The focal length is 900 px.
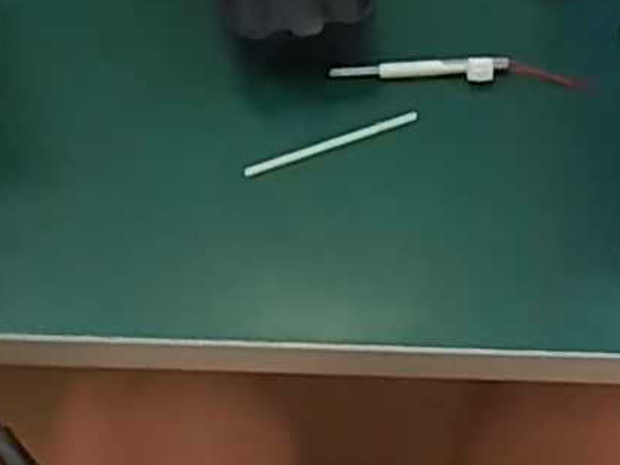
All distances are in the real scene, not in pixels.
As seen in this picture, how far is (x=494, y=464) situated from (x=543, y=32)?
0.237 metres

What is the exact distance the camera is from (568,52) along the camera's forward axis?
313mm

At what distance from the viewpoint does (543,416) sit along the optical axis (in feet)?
1.469

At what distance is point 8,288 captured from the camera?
0.299 metres

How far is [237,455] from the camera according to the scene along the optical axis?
1.439 ft

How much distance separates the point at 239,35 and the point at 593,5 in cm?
12.9

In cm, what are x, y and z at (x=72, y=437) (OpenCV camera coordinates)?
(-11.1, 9.7, 43.5)

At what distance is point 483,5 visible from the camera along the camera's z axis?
0.329 meters

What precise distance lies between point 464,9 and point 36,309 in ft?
0.593

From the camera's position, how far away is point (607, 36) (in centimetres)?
31.4

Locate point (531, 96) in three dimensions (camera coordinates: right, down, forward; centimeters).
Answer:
(7.7, -4.7, 31.1)

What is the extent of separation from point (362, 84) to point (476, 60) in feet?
0.131

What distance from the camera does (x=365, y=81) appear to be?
315 millimetres

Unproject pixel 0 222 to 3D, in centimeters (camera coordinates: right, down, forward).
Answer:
(-10.0, -0.3, 30.6)

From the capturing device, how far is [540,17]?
325 mm

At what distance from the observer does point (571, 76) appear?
0.309 metres
